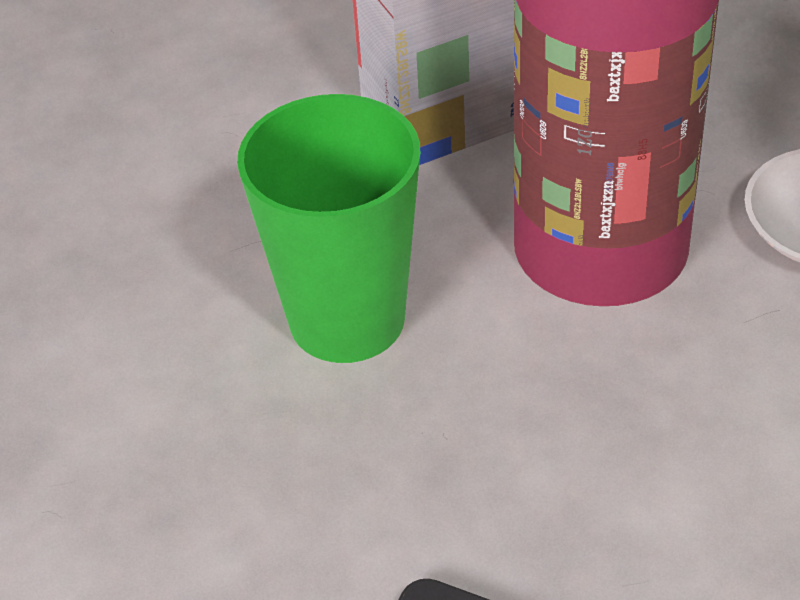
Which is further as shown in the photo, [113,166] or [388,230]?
[113,166]

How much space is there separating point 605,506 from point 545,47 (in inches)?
7.86

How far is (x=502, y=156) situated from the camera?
2.776ft

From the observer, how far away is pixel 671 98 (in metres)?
0.680

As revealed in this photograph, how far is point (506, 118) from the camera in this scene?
850mm

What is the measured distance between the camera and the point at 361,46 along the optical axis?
830mm

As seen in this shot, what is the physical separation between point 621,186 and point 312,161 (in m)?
0.144

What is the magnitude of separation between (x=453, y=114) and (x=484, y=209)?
54 mm

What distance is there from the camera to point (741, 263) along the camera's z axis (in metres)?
0.783

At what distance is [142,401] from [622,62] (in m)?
0.272

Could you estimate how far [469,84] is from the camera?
0.821 meters

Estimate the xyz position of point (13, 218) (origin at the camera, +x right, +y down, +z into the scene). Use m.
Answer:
(-0.203, -0.043, 0.832)

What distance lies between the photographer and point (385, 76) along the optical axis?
2.662 ft

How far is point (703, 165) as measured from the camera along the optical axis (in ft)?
2.734

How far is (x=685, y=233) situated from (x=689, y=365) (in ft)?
0.217

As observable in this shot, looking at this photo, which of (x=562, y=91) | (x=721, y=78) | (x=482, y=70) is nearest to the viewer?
(x=562, y=91)

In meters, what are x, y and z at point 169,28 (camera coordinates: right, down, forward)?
(-0.137, -0.161, 0.938)

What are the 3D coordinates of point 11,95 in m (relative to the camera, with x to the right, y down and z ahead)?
(-0.222, -0.117, 0.903)

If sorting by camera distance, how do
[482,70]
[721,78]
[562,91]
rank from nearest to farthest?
[562,91] < [482,70] < [721,78]

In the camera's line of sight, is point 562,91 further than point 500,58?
No

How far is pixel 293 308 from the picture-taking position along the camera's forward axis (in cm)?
73.1

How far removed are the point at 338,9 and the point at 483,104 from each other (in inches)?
5.97

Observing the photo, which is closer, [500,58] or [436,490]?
[436,490]
